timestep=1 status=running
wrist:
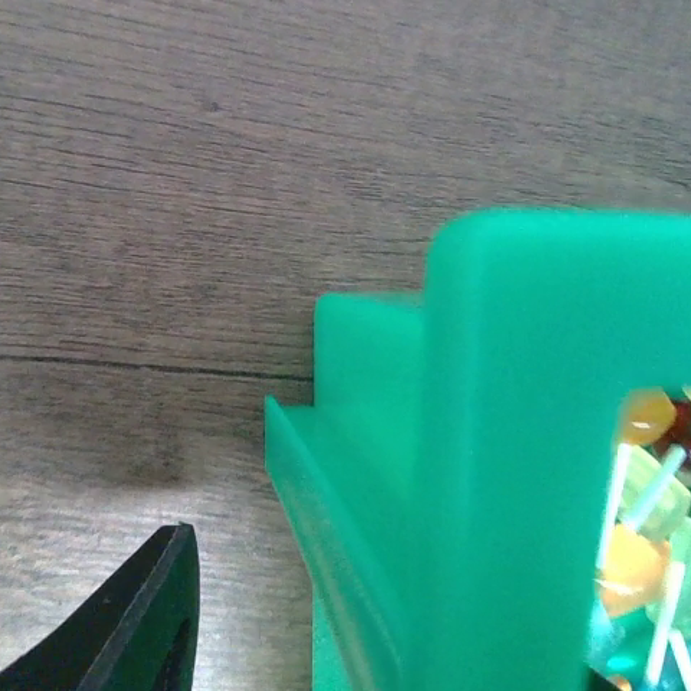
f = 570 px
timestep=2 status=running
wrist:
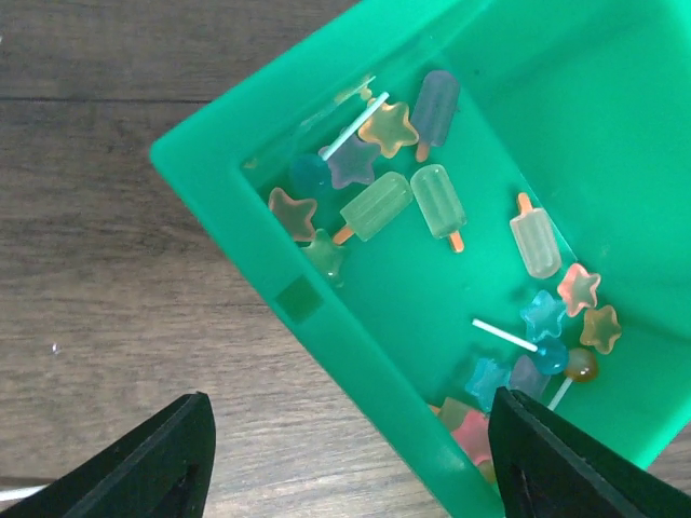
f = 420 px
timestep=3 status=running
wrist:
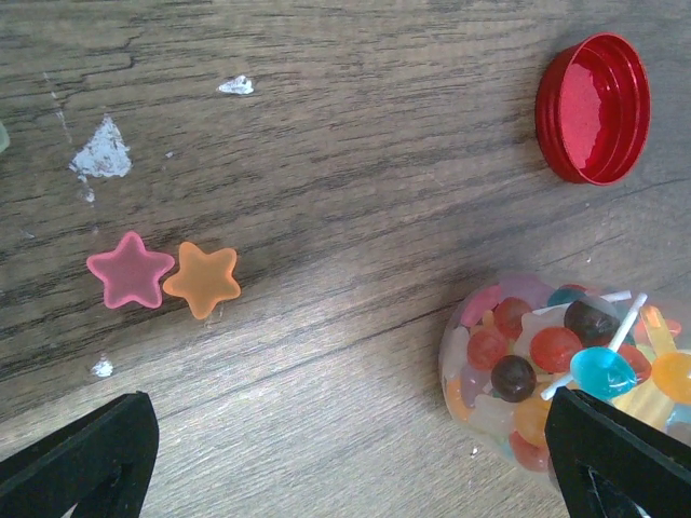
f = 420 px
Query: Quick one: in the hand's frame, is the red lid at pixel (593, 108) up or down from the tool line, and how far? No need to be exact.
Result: From the hand camera's perspective, the red lid at pixel (593, 108) is offset from the gripper centerline by 5 centimetres up.
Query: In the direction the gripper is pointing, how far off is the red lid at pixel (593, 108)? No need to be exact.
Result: The gripper's remaining advance to be level with the red lid at pixel (593, 108) is 14 centimetres.
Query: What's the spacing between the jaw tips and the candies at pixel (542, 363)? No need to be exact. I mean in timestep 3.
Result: Straight-line range from the fingertips to the candies at pixel (542, 363): 7 centimetres.
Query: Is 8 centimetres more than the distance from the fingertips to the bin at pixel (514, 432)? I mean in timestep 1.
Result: Yes
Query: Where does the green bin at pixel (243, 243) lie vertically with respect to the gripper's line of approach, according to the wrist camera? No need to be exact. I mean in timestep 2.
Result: In the wrist view, the vertical jog that puts the tool tip in line with the green bin at pixel (243, 243) is 4 centimetres up.
